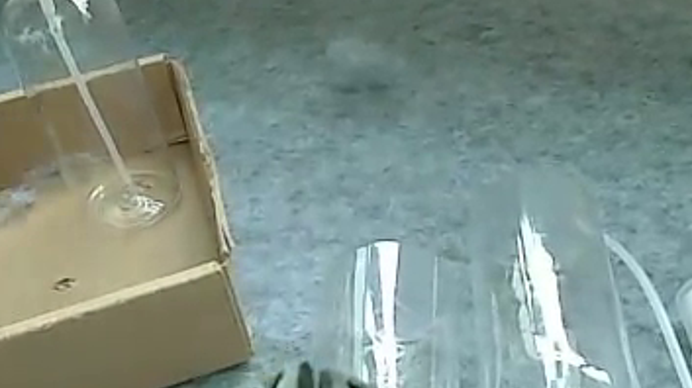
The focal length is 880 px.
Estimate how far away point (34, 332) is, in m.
0.246
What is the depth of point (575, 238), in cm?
27.9
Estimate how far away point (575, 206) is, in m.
0.297
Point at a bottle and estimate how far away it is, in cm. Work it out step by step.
Position in the image: (67, 38)
Endpoints: (8, 54), (116, 8)
Size in the image = √((116 − 8)² + (54 − 8)²) = 117 px
Physical size ≈ 3.9 cm
Depth = focal length × physical size ÷ size in the image = 880 × 3.9 ÷ 117 = 29.3 cm
